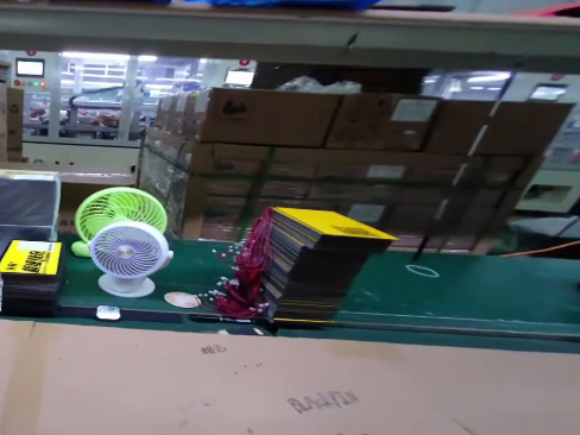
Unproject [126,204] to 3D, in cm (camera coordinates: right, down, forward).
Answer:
(-34.0, -4.5, 84.4)

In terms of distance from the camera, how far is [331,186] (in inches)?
55.05

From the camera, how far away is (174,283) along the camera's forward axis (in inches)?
32.06

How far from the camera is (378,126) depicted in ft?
4.260

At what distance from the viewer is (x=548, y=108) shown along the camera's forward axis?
1.567 meters

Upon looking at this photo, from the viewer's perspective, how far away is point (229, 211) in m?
1.282

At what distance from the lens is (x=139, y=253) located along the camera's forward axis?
0.667 metres

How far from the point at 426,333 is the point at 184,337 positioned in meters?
0.485

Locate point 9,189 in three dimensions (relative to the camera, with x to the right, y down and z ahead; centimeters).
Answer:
(-50.9, -8.4, 61.4)

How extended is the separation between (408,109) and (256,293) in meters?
0.841

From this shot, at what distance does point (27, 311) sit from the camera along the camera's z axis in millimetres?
542

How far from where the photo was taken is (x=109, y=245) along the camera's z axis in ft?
2.144

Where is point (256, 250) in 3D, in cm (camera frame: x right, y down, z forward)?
(-5.4, 8.1, 78.0)

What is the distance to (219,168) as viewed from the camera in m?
1.169
